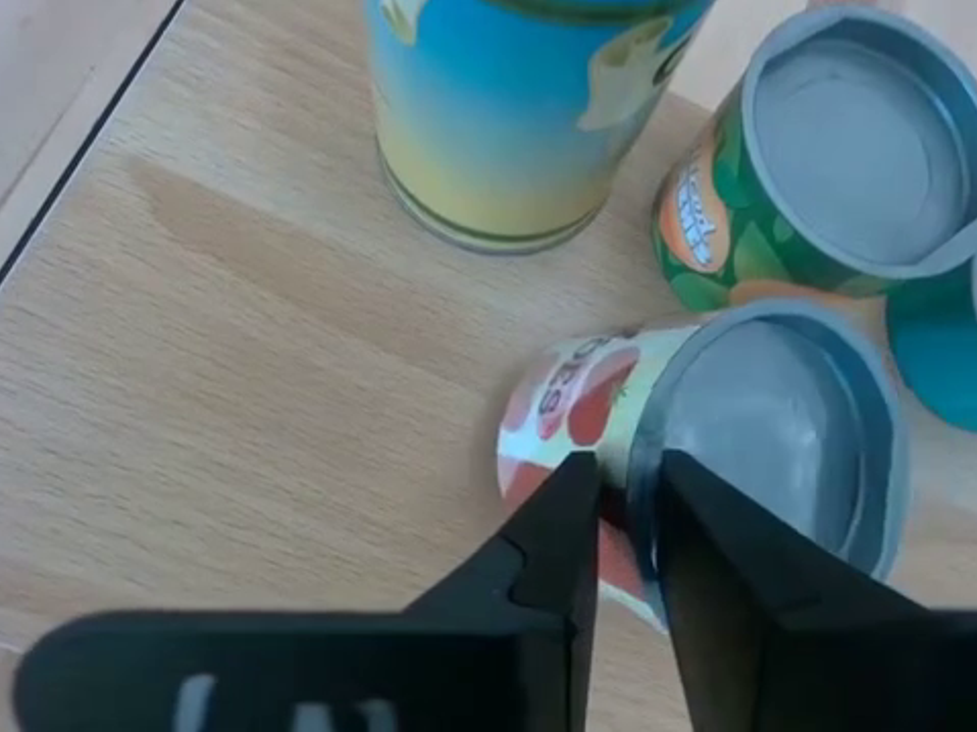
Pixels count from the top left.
- the outer label at column 531, row 435 left or right of hand: left
- axial distance tip to the outer label at column 531, row 435: 2.3 cm
